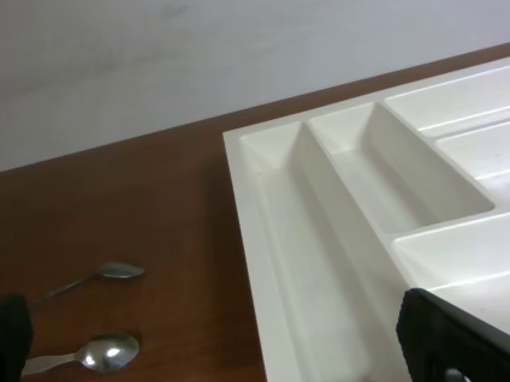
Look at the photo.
### If a spotlight crossed the photo starting at the left edge, would it light the white container at x=421, y=185 before or after lighting the centre?
after

### Before grasping, the arm should get the white container at x=421, y=185 into the image centre. Should the camera yaw right or left?
right

### If the camera panned right, would the spoon at x=111, y=351's distance from the centre of the view grow?
yes

